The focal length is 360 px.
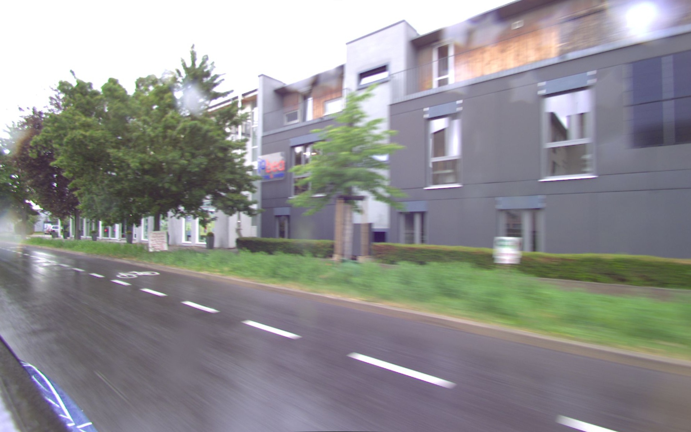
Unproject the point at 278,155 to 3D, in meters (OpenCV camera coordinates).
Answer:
(-3.26, -3.06, 19.08)

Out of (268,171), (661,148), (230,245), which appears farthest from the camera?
(230,245)

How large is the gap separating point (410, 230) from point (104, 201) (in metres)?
12.5

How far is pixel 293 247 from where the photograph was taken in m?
16.3

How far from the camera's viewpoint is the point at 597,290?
29.5 feet

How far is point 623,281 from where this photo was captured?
903cm

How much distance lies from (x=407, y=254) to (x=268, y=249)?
762 cm

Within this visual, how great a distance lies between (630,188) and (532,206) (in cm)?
244

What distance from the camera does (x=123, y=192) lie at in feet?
43.4

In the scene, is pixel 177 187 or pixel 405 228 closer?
pixel 177 187

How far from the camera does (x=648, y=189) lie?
9.52 metres

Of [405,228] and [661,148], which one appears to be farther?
[405,228]

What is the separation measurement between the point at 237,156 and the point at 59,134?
5.87 metres

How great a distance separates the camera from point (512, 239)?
6.10 m

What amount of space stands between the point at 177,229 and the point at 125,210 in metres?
11.6

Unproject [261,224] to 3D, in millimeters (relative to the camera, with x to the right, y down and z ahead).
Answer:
(-4378, 548, 19897)

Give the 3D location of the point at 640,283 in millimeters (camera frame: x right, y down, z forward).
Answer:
(7236, 1596, 8640)

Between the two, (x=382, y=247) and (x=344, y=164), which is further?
(x=382, y=247)

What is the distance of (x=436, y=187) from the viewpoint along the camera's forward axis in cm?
1345

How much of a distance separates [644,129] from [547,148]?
91.7 inches

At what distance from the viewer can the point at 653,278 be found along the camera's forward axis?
857 centimetres

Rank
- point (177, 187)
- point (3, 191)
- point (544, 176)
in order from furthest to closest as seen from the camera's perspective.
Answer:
point (3, 191)
point (177, 187)
point (544, 176)

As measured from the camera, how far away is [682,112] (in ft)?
30.0
